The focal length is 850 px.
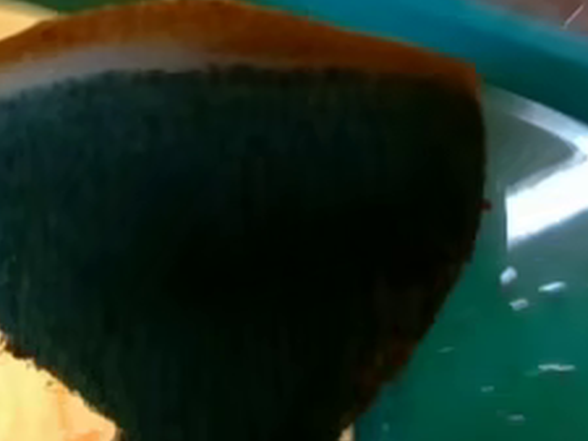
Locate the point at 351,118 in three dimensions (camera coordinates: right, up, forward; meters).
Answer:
(0.004, 0.008, 0.067)

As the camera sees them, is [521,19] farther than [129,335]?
Yes

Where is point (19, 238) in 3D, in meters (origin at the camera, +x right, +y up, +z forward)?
(-0.023, -0.001, 0.068)

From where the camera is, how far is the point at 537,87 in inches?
7.09

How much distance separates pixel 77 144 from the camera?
0.217 feet

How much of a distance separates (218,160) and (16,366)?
5.60 inches

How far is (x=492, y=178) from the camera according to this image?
18.3cm

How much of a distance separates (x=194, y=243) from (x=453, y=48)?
0.128 m

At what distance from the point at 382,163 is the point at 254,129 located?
11mm

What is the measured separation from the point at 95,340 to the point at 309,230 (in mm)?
20

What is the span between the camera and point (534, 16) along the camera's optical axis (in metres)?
0.183

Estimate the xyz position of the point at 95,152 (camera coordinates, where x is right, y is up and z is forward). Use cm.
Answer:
(-1.6, 0.5, 6.6)

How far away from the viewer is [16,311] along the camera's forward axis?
70 millimetres

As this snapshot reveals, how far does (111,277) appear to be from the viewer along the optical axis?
0.222ft

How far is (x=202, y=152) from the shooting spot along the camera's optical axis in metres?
0.066

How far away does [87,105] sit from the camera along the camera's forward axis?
6.6cm

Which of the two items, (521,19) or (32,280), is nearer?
(32,280)

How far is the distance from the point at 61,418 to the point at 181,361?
13.2 cm

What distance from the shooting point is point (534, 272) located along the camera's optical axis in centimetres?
18.2
